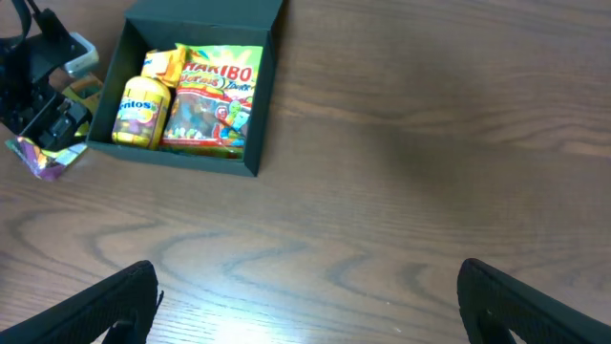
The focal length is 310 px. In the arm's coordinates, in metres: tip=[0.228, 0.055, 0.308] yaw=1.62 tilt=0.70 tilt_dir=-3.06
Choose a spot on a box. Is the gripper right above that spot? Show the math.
Box: pixel (189, 22)
Where the gripper would land: (310, 264)
Error right in the picture ≈ -0.157 m
Error up in the picture ≈ 0.302 m
Picture right, in the arm's axes = (cos(yaw), sin(yaw)) = (cos(1.62), sin(1.62)) = (-0.049, 0.999)
Picture up, in the arm's axes = (-sin(yaw), cos(yaw)) = (-0.999, -0.049)
Move = error right × picture right + error up × picture up = -0.157 × (-0.049, 0.999) + 0.302 × (-0.999, -0.049) = (-0.294, -0.172) m
New position = tip + move = (0.228, 0.055) + (-0.294, -0.172) = (-0.066, -0.117) m
Distance to move = √((-0.294)² + (-0.172)²) = 0.341 m
Lined up (within 0.02 m)? 0.341 ≥ 0.02, so no
